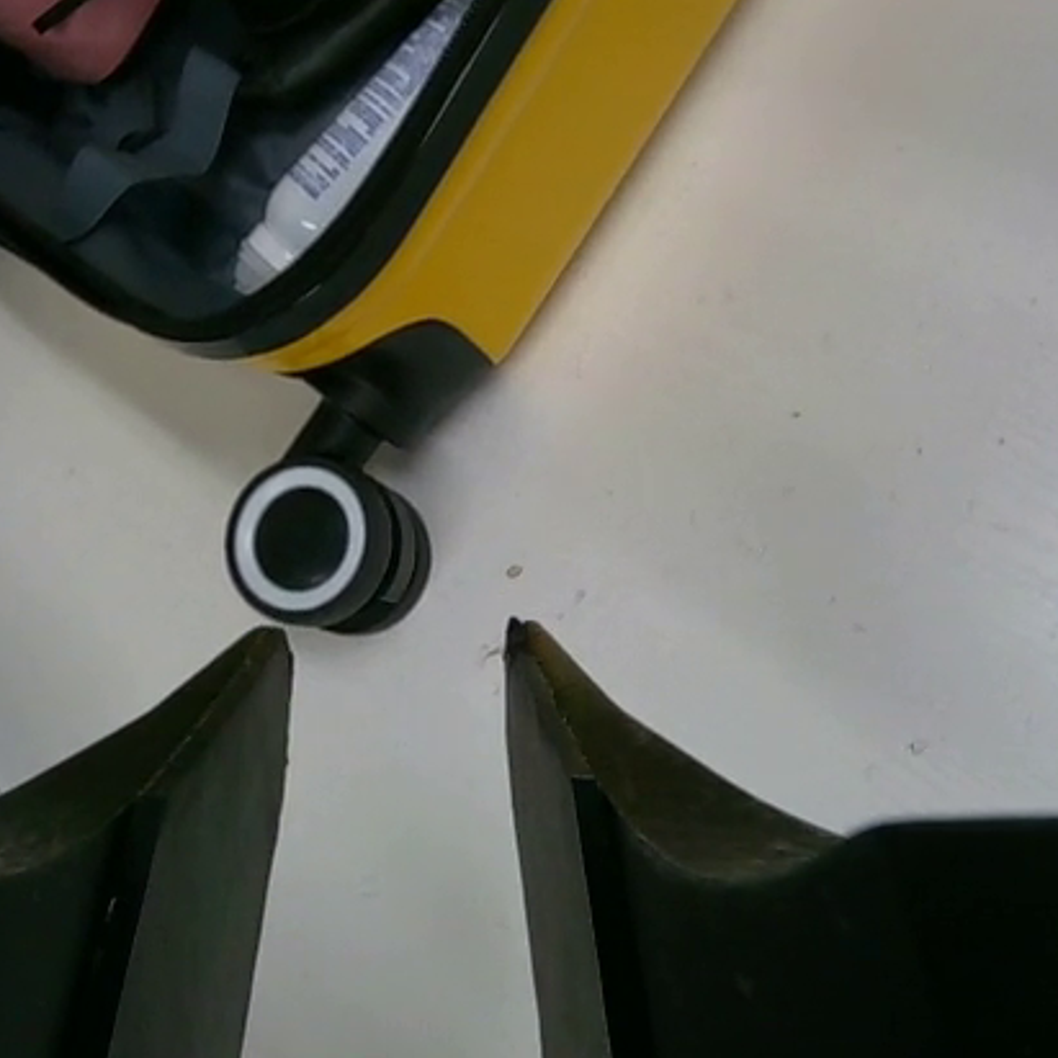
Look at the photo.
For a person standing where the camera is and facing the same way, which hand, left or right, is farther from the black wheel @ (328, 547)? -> Right
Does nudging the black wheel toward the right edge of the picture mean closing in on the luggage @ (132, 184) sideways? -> No
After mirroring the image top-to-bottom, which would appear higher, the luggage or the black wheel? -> The black wheel
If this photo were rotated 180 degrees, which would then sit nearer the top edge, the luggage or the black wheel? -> The black wheel
